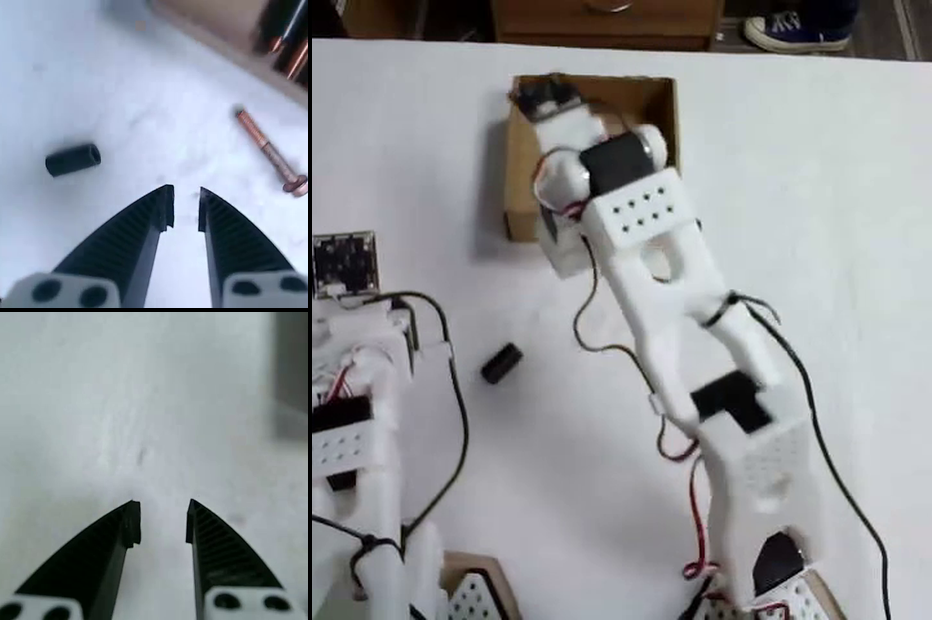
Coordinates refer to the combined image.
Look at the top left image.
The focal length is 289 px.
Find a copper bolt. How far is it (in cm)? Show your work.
Location: (269, 149)
Endpoints: (238, 121), (305, 194)
Apparent span = √((305 - 238)² + (194 - 121)²) = 99 px
Real span ≈ 7.1 cm
Depth = focal length × real span / apparent span = 289 × 7.1 / 99 = 20.7 cm
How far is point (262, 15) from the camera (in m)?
0.188
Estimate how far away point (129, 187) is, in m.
0.218
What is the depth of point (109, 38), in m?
0.194
